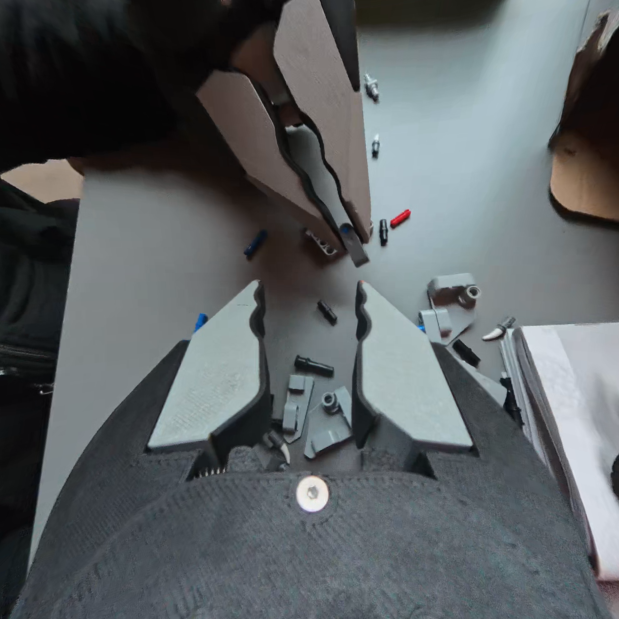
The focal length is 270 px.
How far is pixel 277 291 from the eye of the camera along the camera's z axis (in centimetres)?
18.8

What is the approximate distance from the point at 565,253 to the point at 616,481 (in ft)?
0.399

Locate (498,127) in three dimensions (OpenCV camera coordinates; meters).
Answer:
(0.139, -0.133, 0.196)

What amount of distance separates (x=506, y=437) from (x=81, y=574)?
0.086 meters

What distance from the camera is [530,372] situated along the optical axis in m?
0.135

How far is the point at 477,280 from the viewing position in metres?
0.167

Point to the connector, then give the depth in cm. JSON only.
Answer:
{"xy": [357, 255], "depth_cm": 13.9}

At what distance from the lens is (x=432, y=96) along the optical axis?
0.701 ft

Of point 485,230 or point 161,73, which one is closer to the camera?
point 161,73

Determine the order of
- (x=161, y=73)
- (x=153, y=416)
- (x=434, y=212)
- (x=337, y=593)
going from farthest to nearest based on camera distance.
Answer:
(x=434, y=212)
(x=161, y=73)
(x=153, y=416)
(x=337, y=593)

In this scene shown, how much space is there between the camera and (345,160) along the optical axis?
12.2cm

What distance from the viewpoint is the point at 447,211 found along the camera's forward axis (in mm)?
184

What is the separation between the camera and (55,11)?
0.187m

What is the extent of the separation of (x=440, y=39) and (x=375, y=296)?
10.45 inches

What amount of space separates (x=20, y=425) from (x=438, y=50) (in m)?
0.484

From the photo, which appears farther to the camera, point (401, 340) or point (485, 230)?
point (485, 230)

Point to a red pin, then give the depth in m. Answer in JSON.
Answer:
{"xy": [400, 218], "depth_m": 0.183}

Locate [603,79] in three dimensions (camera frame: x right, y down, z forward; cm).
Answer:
(21.1, -16.5, 19.0)

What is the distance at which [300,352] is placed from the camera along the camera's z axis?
0.567ft
